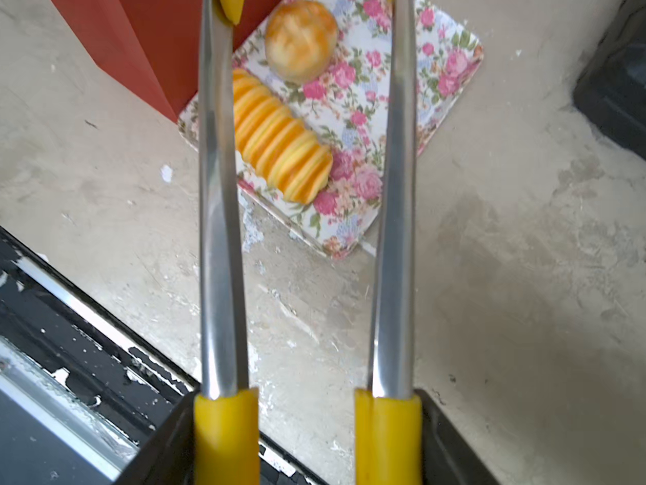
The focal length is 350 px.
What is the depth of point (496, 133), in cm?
38.6
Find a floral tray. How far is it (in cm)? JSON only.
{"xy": [340, 103], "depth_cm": 37.6}
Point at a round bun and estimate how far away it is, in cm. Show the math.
Position in the image: (302, 28)
Endpoints: (265, 32), (334, 49)
Apparent size = √((334 - 265)² + (49 - 32)²) = 71 px
Real size ≈ 6.9 cm
Depth = focal length × real size / apparent size = 350 × 6.9 / 71 = 34.0 cm
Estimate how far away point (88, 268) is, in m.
0.32
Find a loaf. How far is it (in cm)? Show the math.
Position in the image: (279, 146)
Endpoints: (246, 163), (293, 114)
Apparent size = √((293 - 246)² + (163 - 114)²) = 68 px
Real size ≈ 6.1 cm
Depth = focal length × real size / apparent size = 350 × 6.1 / 68 = 31.4 cm
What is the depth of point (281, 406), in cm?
31.0
